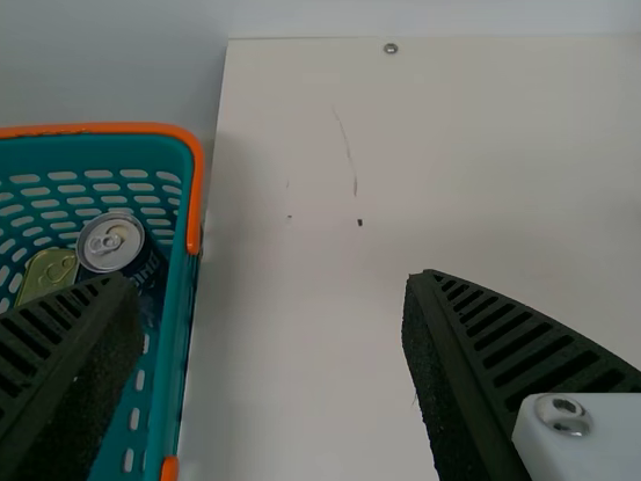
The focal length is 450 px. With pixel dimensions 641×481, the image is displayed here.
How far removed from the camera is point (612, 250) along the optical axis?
36.4 centimetres

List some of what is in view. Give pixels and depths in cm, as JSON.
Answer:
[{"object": "basket", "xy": [194, 194], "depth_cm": 31.1}]

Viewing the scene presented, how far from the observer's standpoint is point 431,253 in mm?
363

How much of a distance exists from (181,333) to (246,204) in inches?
5.18

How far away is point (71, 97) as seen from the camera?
21.20 inches

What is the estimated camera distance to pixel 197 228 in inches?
12.02

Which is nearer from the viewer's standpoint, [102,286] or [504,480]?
[504,480]

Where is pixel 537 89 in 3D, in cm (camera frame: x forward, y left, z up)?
(44.2, -20.8, 14.5)

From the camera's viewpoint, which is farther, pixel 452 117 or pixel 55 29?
pixel 55 29

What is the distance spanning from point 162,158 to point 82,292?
0.297m

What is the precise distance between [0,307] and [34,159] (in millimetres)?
165

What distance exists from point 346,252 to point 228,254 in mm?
94

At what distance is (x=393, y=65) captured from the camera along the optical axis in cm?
45.7

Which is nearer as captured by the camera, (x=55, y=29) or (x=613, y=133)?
(x=613, y=133)

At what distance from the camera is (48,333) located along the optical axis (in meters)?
0.091

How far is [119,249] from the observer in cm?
34.9

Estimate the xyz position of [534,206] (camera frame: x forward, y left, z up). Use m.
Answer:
(0.383, -0.178, 0.028)

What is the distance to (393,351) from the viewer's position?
12.88 inches
